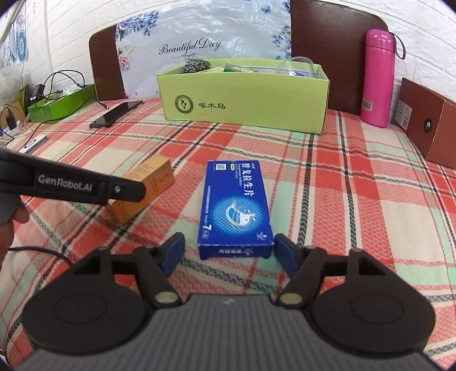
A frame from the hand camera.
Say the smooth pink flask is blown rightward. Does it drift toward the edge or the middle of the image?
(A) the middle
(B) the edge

(B) the edge

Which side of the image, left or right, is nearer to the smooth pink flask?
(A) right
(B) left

(A) right

